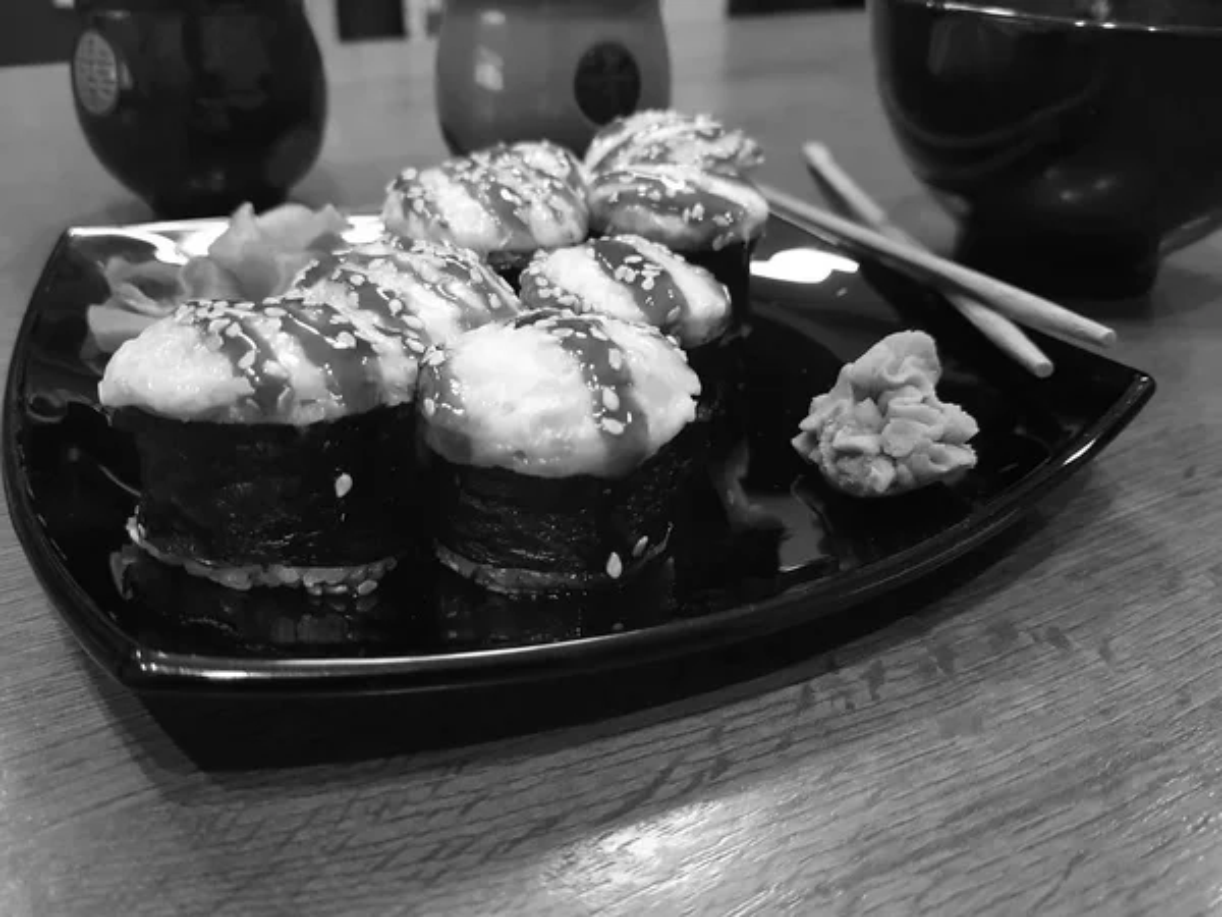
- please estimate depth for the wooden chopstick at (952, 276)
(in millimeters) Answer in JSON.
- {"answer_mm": 369}
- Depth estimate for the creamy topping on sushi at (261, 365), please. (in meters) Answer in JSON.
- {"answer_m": 0.27}
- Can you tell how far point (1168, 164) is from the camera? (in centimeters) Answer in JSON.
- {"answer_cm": 37}
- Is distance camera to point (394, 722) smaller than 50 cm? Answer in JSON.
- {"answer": true}
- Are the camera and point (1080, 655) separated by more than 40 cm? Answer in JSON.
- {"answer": false}
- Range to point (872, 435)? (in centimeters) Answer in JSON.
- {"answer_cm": 30}
